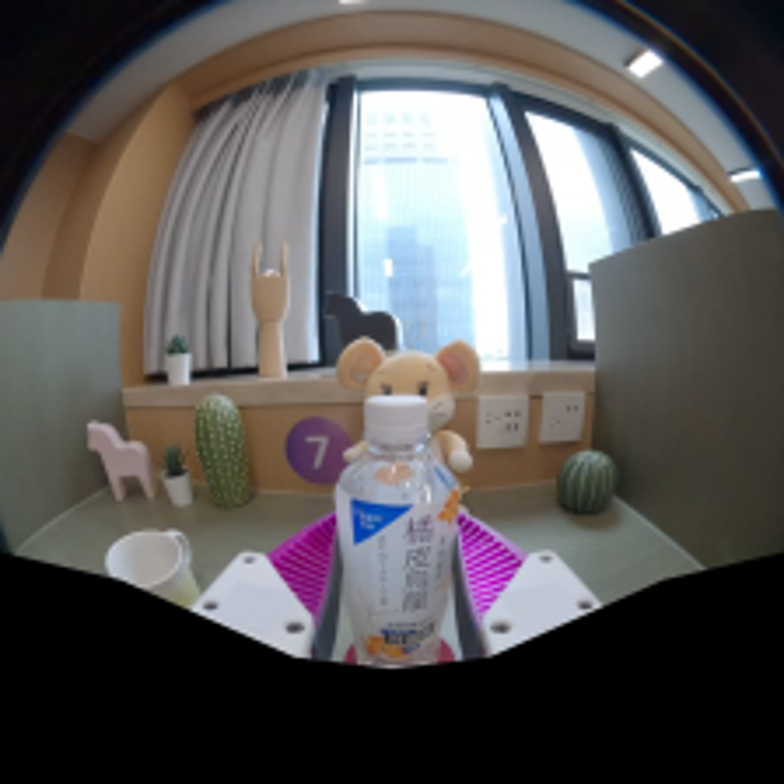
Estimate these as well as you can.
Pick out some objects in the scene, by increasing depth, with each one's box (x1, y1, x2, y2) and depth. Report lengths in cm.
1. small potted plant: [161, 444, 192, 508]; 40.2 cm
2. mouse plush toy: [336, 340, 480, 472]; 40.3 cm
3. tall green cactus: [196, 396, 252, 508]; 40.6 cm
4. white power socket: [539, 392, 584, 444]; 47.2 cm
5. white power socket: [476, 396, 528, 448]; 47.3 cm
6. small potted plant: [164, 336, 192, 385]; 49.1 cm
7. black horse figurine: [326, 294, 402, 350]; 53.0 cm
8. wooden hand model: [252, 245, 290, 378]; 54.9 cm
9. gray curtain: [144, 70, 326, 374]; 70.1 cm

